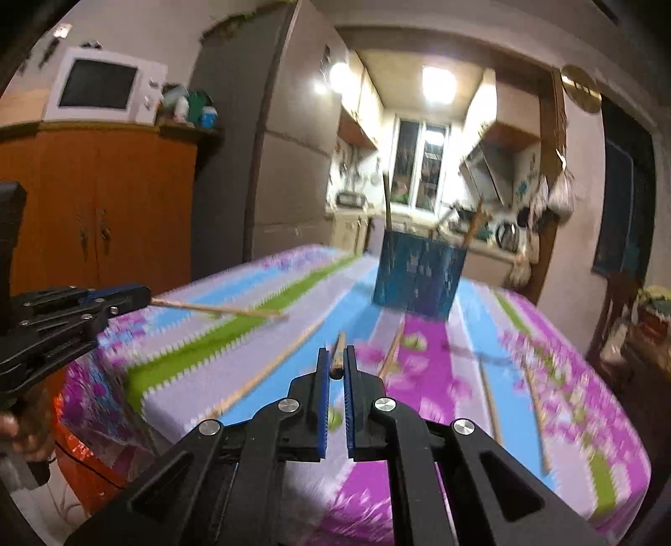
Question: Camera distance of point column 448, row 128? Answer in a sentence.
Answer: The distance from the camera to point column 448, row 128 is 281.7 cm.

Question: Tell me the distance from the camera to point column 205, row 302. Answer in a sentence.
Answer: Point column 205, row 302 lies at roughly 36.4 cm from the camera.

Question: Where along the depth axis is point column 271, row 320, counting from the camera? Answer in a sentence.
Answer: Looking through the camera, point column 271, row 320 is about 35.1 cm away.

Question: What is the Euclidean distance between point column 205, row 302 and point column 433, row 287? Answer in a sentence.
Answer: Measured in 3D, the distance from point column 205, row 302 to point column 433, row 287 is 36.7 cm.

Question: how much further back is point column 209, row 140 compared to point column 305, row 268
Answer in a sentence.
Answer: The front-to-back separation from point column 305, row 268 back to point column 209, row 140 is 22.9 cm.

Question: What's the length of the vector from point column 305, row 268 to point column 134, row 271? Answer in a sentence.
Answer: From point column 305, row 268 to point column 134, row 271 it is 58.5 cm.

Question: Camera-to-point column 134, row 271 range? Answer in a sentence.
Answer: The camera's distance to point column 134, row 271 comes out to 65.6 cm.

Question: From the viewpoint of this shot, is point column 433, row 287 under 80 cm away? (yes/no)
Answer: yes

